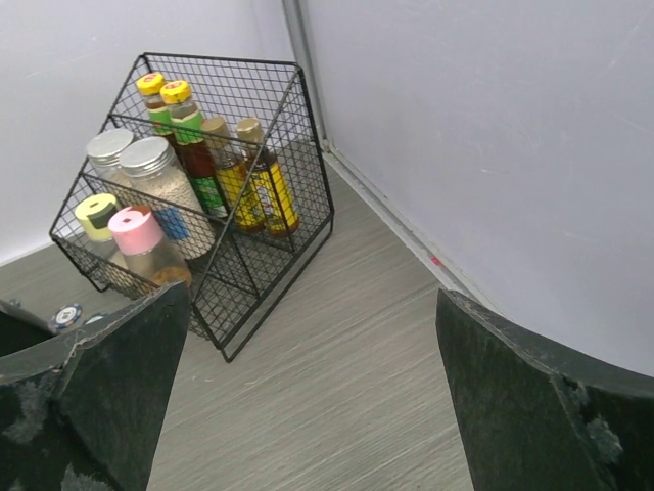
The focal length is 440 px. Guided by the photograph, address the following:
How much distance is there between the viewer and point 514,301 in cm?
47.0

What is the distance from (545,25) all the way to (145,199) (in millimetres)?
408

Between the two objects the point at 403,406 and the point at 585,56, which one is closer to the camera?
the point at 585,56

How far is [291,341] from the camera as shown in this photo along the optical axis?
0.493 m

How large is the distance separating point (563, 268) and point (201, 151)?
400 millimetres

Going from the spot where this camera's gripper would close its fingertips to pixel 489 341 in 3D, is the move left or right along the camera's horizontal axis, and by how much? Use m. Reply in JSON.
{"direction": "right", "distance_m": 0.043}

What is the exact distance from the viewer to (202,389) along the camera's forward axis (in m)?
0.469

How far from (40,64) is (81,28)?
7.6 centimetres

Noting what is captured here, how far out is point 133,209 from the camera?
0.479 metres

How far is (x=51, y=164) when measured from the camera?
67.0 cm

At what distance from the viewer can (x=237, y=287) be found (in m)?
0.548

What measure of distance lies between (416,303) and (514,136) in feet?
0.685

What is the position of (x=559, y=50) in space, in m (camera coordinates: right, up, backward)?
(0.157, 0.132, -0.300)

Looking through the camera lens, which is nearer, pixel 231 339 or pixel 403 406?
pixel 403 406

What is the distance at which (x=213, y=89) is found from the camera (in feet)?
2.332

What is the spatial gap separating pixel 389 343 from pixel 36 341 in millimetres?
392

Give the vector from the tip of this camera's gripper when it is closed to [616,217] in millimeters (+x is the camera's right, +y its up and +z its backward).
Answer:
(210, 37, -164)

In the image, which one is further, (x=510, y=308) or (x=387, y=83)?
(x=387, y=83)

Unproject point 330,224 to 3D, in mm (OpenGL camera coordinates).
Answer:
(4, 28, -588)

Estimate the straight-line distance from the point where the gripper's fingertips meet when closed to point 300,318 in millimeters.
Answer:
370

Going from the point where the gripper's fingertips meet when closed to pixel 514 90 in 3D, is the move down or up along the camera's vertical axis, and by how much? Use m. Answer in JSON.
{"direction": "up", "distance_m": 0.140}

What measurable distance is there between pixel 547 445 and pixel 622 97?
0.898 feet

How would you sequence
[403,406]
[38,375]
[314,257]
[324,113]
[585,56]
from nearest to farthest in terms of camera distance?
[38,375], [585,56], [403,406], [314,257], [324,113]

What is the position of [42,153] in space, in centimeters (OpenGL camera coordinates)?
(-43.2, 13.9, -65.7)

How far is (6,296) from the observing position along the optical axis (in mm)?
638

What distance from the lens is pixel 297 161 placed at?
2.432 ft

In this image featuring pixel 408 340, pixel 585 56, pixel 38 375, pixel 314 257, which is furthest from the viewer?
pixel 314 257
